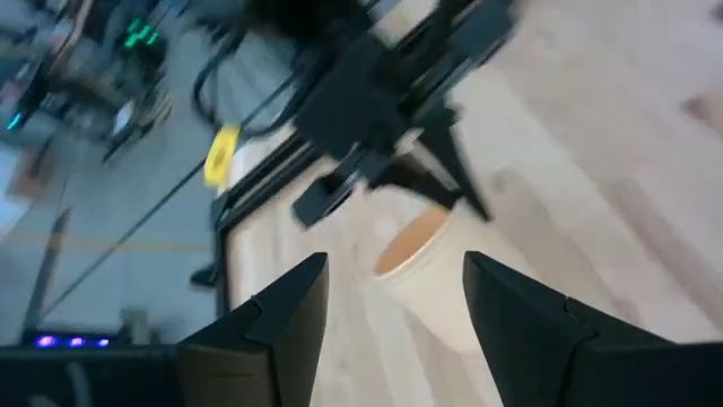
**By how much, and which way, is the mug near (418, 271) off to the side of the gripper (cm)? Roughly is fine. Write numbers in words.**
right two centimetres

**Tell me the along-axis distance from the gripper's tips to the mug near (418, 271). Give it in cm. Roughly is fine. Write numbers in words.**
nine centimetres

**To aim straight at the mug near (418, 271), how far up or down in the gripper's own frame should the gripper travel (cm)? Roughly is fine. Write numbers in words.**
down five centimetres

